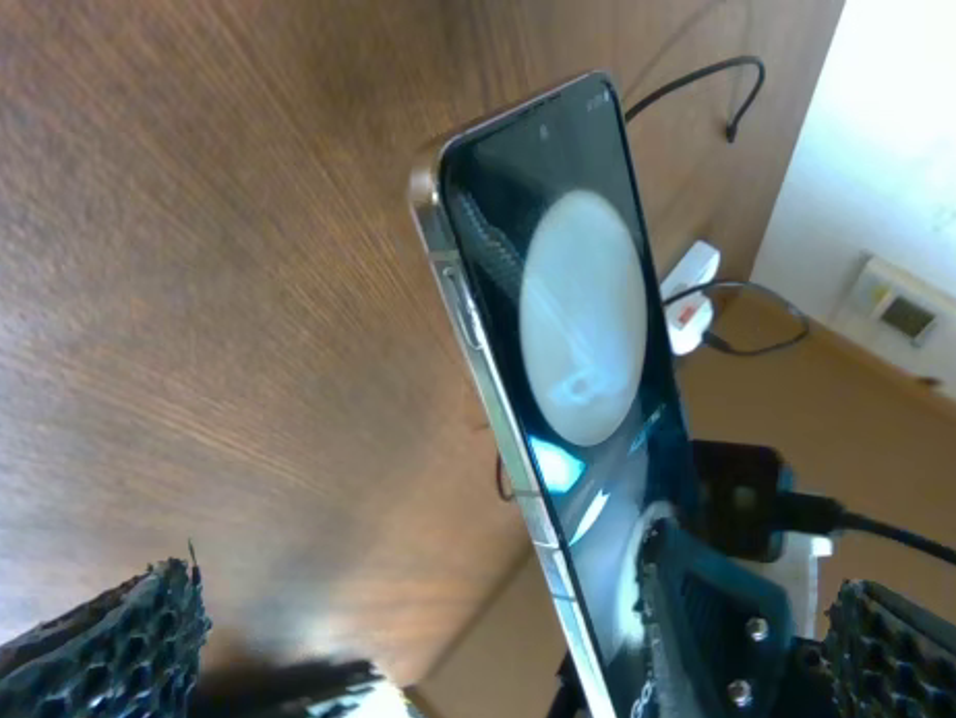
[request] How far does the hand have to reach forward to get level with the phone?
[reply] 5.9cm
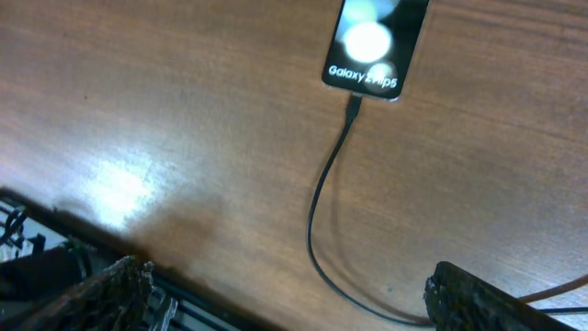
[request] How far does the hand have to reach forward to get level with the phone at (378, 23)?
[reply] 21.0cm
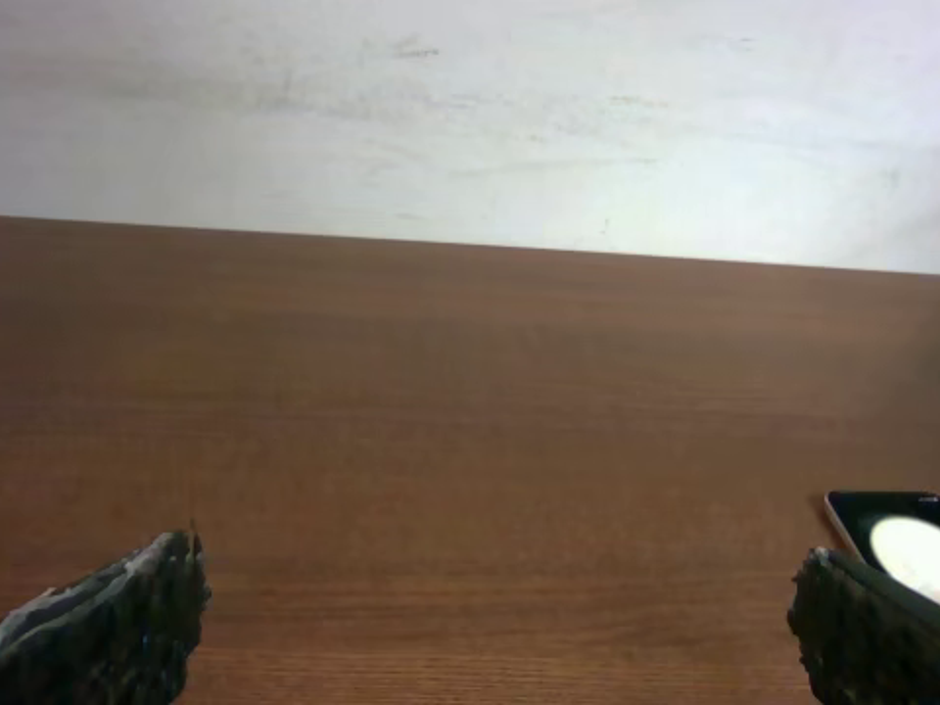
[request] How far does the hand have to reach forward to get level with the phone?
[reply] 18.8cm
